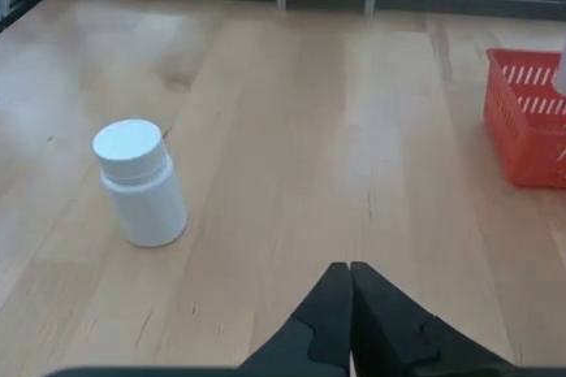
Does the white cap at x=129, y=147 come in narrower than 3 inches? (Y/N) Y.
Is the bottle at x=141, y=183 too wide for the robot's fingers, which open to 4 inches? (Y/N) N.
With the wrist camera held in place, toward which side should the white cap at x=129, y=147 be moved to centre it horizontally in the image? Right.
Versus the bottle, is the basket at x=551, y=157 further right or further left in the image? Right.
